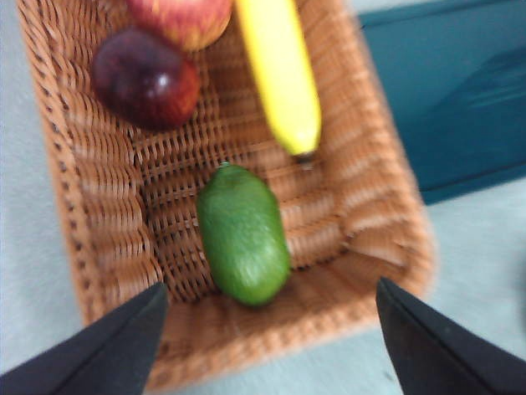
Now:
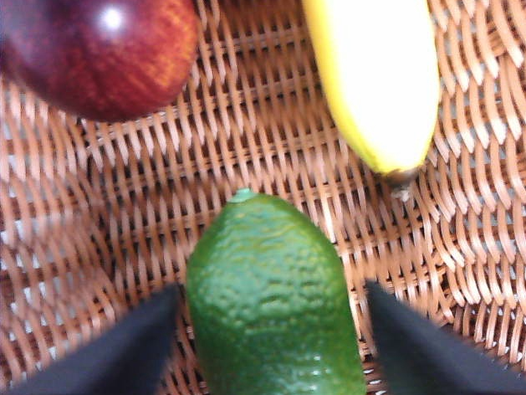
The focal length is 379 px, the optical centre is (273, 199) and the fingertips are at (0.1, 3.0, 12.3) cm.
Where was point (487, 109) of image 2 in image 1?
[347, 124]
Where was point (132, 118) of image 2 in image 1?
[164, 131]
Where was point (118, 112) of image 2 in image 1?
[163, 124]
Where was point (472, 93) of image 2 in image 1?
[339, 116]
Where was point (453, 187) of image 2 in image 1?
[338, 167]
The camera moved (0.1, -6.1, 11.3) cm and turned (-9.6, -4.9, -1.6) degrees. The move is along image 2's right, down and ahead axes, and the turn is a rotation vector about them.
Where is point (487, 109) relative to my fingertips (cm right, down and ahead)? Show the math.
Same point in image 1: (347, 124)
Lens distortion: small
Corrected for the turn = (347, 124) rotated by (9.6, 4.9, 1.6) degrees = (389, 55)
Disparity in x = 389 - 487 = -98 px
Pixels from centre = 389 - 273 = 116 px
Depth = (focal length * move right - pixels from centre * move ahead) / disparity = (379 * 0.1 - 116 * 11.3) / (-98) = (37.9 - 1310.8) / (-98) = -1272.9 / (-98) = 13.0 cm
Right of the camera = (x - centre x) * depth / focal length = (487 - 273) * 13.0 / 379 = 7.3 cm
Down from the camera = (y - centre y) * depth / focal length = (109 - 199) * 13.0 / 379 = -3.1 cm
From the fingertips = (right, down, depth) - fingertips = (7.3, -3.1, 13.0) - (0.1, 3.0, 12.3) = (7.2, -6.1, 0.7) cm
Between the fingers? no
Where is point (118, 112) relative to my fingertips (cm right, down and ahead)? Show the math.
Same point in image 1: (163, 124)
Lens distortion: small
Corrected for the turn = (163, 124) rotated by (9.6, 4.9, 1.6) degrees = (196, 55)
Disparity in x = 196 - 118 = 78 px
Pixels from centre = 196 - 273 = -77 px
Depth = (focal length * move right - pixels from centre * move ahead) / disparity = (379 * 0.1 - (-77) * 11.3) / 78 = (37.9 - (-870.1)) / 78 = 908 / 78 = 11.6 cm
Right of the camera = (x - centre x) * depth / focal length = (118 - 273) * 11.6 / 379 = -4.7 cm
Down from the camera = (y - centre y) * depth / focal length = (112 - 199) * 11.6 / 379 = -2.7 cm
From the fingertips = (right, down, depth) - fingertips = (-4.7, -2.7, 11.6) - (0.1, 3.0, 12.3) = (-4.8, -5.7, -0.7) cm
Between the fingers? no
